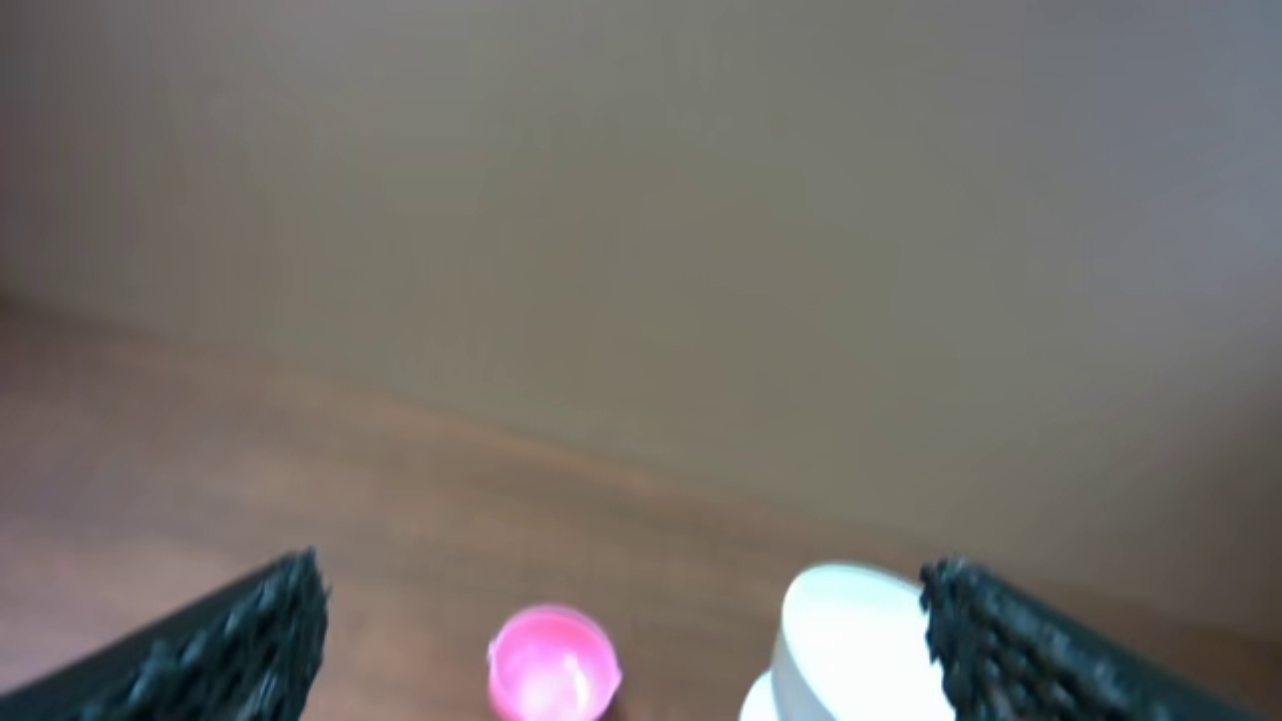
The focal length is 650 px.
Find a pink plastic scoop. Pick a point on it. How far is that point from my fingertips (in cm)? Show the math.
Where the fingertips would meet: at (636, 593), depth: about 9.5 cm
Pink plastic scoop: at (553, 663), depth: about 39.4 cm
Forward = object depth - fingertip depth = 39.4 - 9.5 = 29.9 cm
Right of the fingertips: about -5.3 cm
Down from the fingertips: about 14.9 cm
Total distance = sqrt(forward^2 + right^2 + down^2) = sqrt(29.9^2 + (-5.3)^2 + 14.9^2) = 33.8 cm
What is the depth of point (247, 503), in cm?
46.2
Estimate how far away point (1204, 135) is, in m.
0.590
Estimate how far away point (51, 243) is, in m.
0.610
